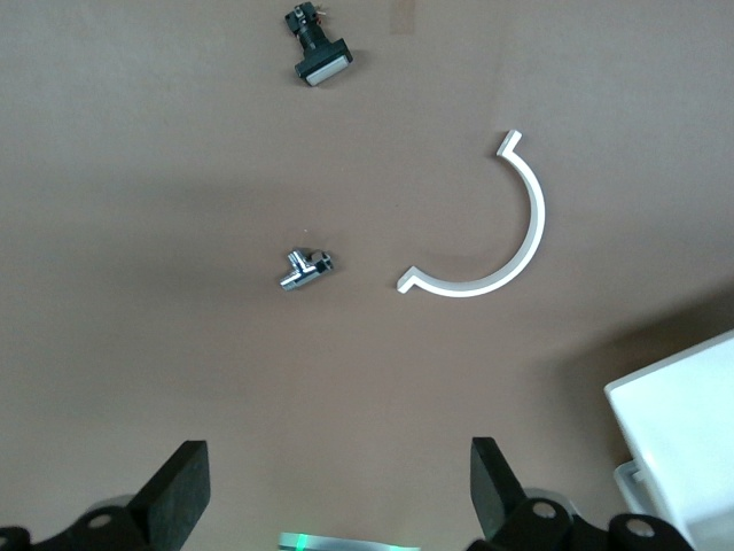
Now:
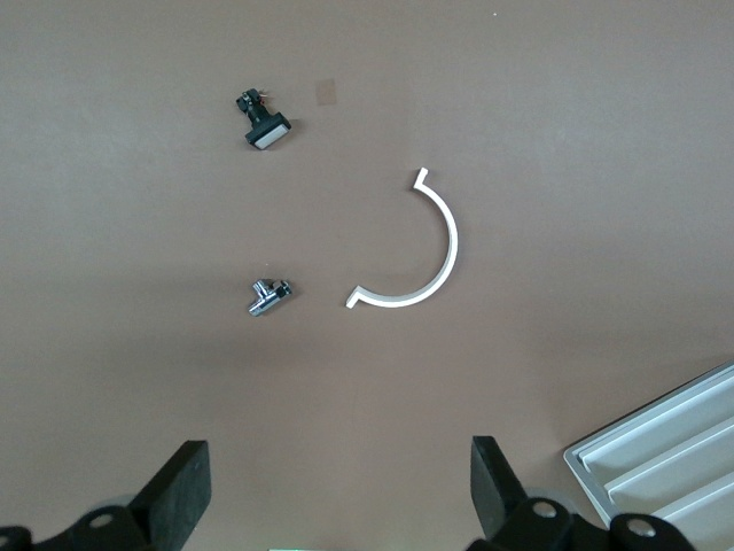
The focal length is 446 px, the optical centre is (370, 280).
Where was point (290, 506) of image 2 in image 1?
[307, 494]
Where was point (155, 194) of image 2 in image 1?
[174, 131]
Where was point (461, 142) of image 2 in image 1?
[566, 102]
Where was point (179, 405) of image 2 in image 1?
[191, 380]
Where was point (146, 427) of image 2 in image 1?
[152, 399]
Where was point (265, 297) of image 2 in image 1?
[302, 271]
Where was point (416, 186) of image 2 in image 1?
[501, 152]
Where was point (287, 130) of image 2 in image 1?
[347, 63]
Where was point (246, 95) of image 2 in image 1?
[299, 11]
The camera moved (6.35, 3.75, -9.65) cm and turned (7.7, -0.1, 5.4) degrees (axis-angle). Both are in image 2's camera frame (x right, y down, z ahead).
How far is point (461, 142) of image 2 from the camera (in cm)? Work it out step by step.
Same point in image 1: (566, 102)
Lens distortion: small
With the camera's turn undone = (566, 102) rotated by (-7.7, 0.1, -5.4) degrees = (544, 152)
Parallax in x = 544 - 461 = 83 px
Pixels from centre = 544 - 370 = 174 px
Depth = (focal length * move right - pixels from centre * move ahead) / parallax = (446 * 6.35 - 174 * (-9.65)) / 83 = (2832.1 - (-1679.1)) / 83 = 4511.2 / 83 = 54.4 cm
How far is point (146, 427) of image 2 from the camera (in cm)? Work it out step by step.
Same point in image 1: (152, 399)
Lens distortion: small
With the camera's turn undone = (152, 399) rotated by (-7.7, 0.1, -5.4) degrees = (158, 487)
Parallax in y = 487 - 427 = 60 px
Pixels from centre = 487 - 280 = 207 px
Depth = (focal length * move down - pixels from centre * move ahead) / parallax = (446 * 3.75 - 207 * (-9.65)) / 60 = (1672.5 - (-1997.55)) / 60 = 3670.05 / 60 = 61.2 cm
